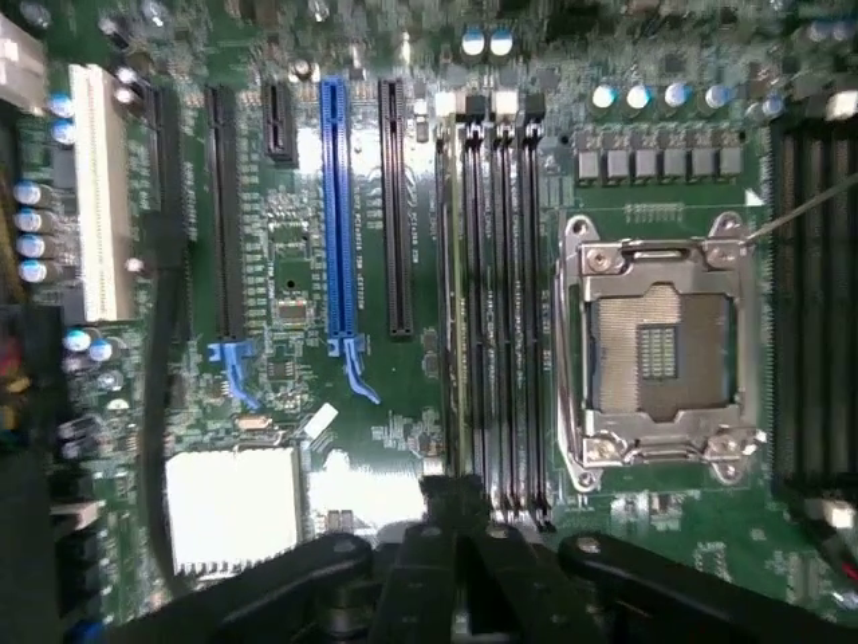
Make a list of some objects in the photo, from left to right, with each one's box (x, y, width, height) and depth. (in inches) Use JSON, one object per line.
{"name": "green motherboard", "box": [34, 0, 823, 623], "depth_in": 7.1}
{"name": "white PCI slot", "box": [68, 64, 66, 258], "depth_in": 7.0}
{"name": "black PCIe slot", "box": [145, 86, 47, 255], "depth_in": 7.3}
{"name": "silver heatsink", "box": [166, 448, 134, 125], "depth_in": 7.5}
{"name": "black PCIe slot", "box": [205, 86, 42, 255], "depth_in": 7.5}
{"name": "black PCIe slot", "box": [261, 82, 38, 86], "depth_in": 7.3}
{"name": "blue PCIe slot", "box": [319, 76, 62, 328], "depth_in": 7.2}
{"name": "black PCIe slot", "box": [378, 80, 35, 258], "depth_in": 7.6}
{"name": "black PCIe slot", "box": [463, 126, 37, 366], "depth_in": 7.7}
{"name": "black PCIe slot", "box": [492, 131, 30, 390], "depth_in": 7.6}
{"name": "black PCIe slot", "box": [519, 126, 32, 403], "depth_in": 7.7}
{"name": "metal CPU socket", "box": [554, 212, 207, 279], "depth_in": 7.7}

